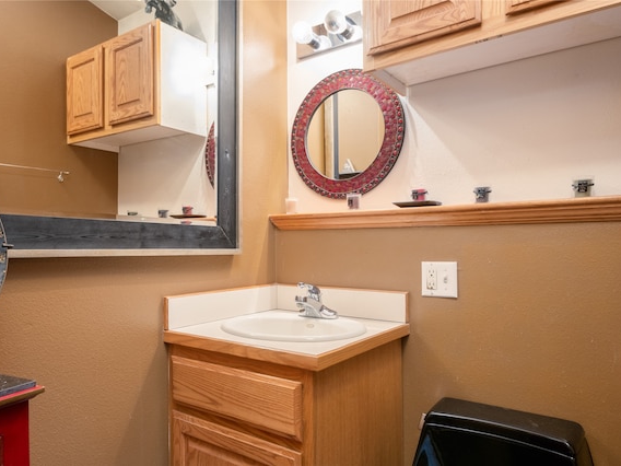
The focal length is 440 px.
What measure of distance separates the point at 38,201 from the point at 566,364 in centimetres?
150

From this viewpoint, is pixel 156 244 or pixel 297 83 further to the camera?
pixel 297 83

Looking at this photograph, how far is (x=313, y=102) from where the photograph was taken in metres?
1.86

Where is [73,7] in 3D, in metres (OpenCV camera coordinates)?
(-0.66, -0.63, 1.22)

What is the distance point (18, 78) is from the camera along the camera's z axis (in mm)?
1102

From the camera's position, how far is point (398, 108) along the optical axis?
1.65 metres

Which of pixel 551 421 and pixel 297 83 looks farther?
pixel 297 83

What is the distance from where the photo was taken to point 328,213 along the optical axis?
1693 mm

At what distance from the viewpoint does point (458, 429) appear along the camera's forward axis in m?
1.19

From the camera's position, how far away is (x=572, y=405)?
1.28 meters

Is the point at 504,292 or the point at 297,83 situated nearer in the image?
the point at 504,292

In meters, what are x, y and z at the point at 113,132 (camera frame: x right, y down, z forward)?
(-0.57, -0.29, 1.28)

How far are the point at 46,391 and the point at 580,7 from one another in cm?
163

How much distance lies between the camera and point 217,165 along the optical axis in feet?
5.25

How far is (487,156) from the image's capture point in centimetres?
149

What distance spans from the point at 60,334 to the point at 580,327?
141 centimetres

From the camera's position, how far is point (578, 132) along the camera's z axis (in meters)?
1.35

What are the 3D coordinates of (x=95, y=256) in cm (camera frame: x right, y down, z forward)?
(-59, 6, 121)

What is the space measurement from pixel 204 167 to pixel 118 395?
2.55 ft

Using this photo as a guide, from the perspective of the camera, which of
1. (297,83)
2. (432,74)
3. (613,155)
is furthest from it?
(297,83)

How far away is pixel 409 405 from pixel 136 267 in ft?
3.31

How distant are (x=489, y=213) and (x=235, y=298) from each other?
3.04ft

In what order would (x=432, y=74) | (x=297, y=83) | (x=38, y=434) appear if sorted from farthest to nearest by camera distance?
(x=297, y=83) > (x=432, y=74) > (x=38, y=434)
